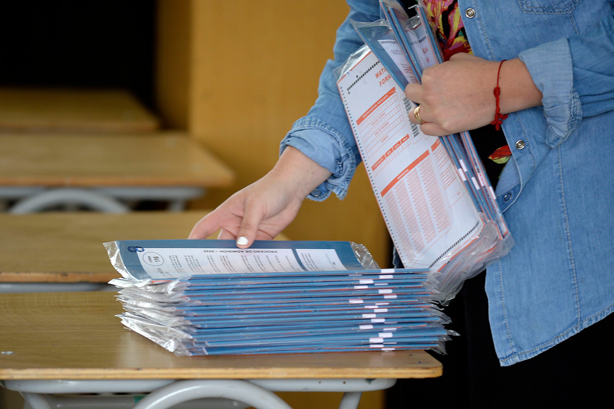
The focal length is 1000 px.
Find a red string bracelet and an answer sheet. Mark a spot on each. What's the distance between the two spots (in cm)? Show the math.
Red string bracelet: pixel (497, 95), depth ≈ 88.6 cm
Answer sheet: pixel (407, 170), depth ≈ 94.7 cm
Difference in the image plane ≈ 9.8 cm
Depth difference = 94.7 − 88.6 = 6.1 cm
Distance = √(difference in the image plane² + depth difference²) = √(9.8² + 6.1²) = 11.5 cm
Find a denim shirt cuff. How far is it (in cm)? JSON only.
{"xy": [555, 87], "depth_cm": 87.0}
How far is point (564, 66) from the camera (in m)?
0.868
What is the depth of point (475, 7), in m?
0.920
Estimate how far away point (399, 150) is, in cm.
95.5
